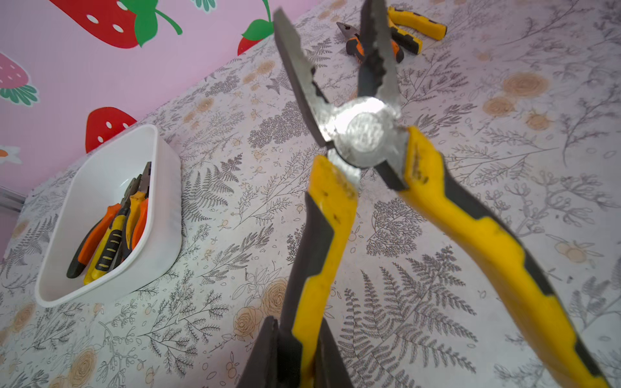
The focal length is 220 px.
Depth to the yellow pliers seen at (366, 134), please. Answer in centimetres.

6.0 cm.

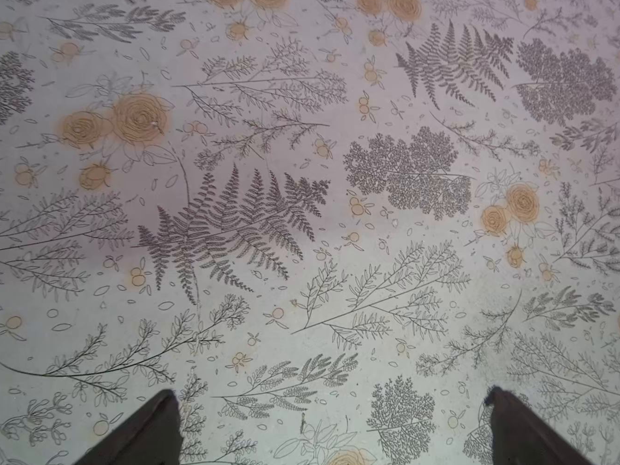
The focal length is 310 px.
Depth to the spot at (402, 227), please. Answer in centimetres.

28.0 cm.

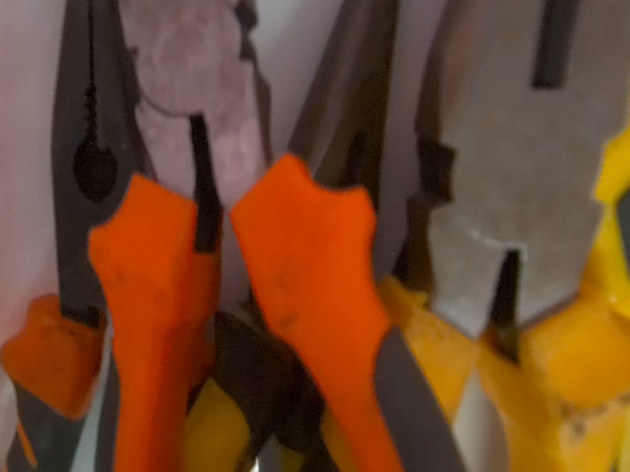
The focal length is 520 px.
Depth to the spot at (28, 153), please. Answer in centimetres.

9.6 cm.

